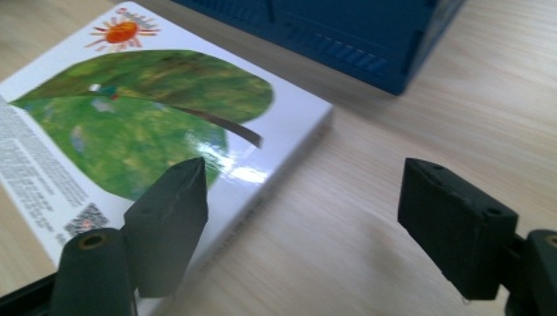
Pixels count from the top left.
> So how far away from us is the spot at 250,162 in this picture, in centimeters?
It's roughly 13.3 cm from the lens.
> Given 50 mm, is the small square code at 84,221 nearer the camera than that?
No
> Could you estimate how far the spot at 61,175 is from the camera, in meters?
Estimated at 0.138 m.
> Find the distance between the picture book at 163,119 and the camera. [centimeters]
Depth: 14.9 cm.
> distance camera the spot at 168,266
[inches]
Maybe 2.6 in.
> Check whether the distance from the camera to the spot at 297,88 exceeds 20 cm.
No
